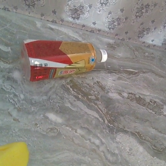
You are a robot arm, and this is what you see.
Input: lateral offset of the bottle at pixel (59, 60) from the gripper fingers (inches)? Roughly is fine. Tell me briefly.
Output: Looks like 3 inches left.
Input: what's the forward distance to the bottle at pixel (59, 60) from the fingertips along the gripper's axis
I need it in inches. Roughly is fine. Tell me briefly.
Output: Approx. 8 inches.
